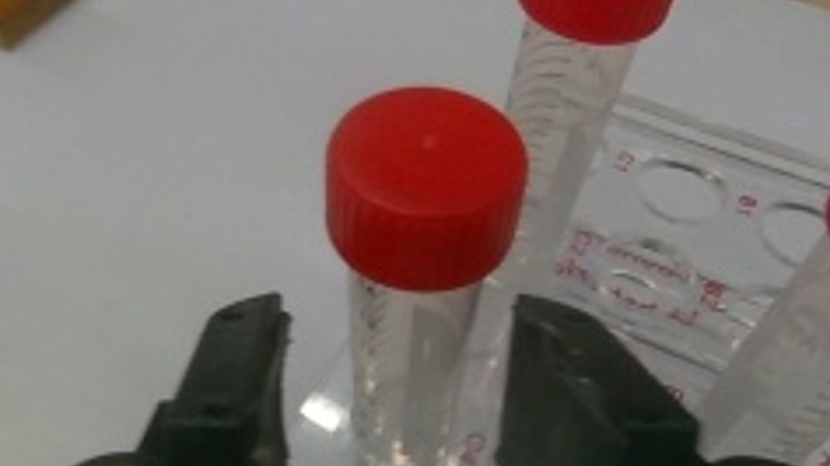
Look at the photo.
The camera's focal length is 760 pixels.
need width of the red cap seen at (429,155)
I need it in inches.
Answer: Approximately 0.6 inches
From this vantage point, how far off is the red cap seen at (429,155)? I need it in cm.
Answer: Approximately 6.1 centimeters
